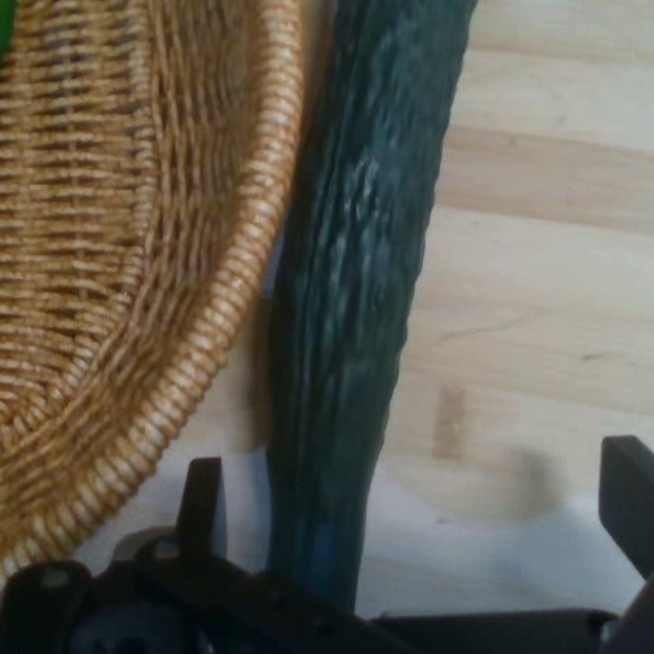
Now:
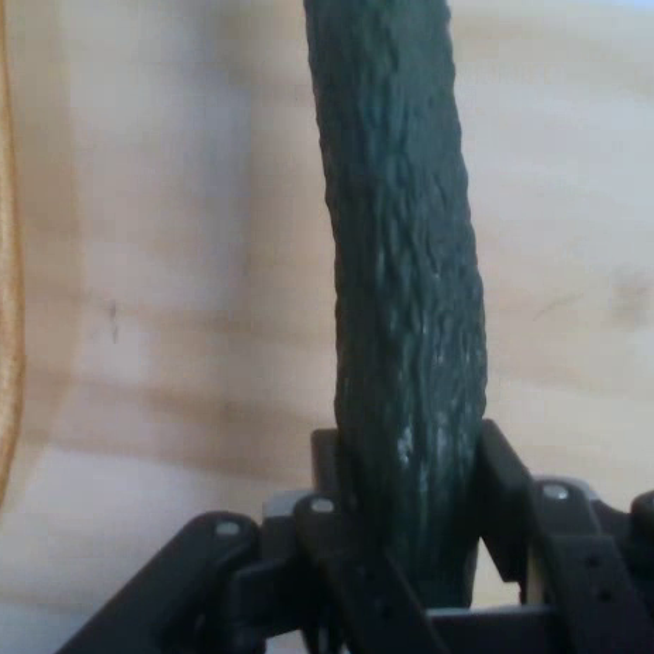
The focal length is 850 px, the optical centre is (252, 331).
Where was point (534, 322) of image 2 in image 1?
out of view
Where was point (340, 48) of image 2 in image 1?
out of view
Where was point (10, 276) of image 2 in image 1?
out of view
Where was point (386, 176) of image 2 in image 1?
out of view
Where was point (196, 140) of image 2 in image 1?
out of view
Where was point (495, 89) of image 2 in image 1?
out of view
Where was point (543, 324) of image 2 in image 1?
out of view
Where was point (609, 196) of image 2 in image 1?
out of view
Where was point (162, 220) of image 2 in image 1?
out of view
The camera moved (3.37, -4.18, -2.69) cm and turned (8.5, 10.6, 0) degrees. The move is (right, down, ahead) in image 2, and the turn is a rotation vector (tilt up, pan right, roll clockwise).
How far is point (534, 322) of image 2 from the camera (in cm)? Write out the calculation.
Match in image 1: out of view, so can't triangulate
Estimated depth ~ 29.8 cm
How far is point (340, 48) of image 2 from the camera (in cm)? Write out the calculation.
Match in image 1: out of view, so can't triangulate
Estimated depth ~ 16.9 cm
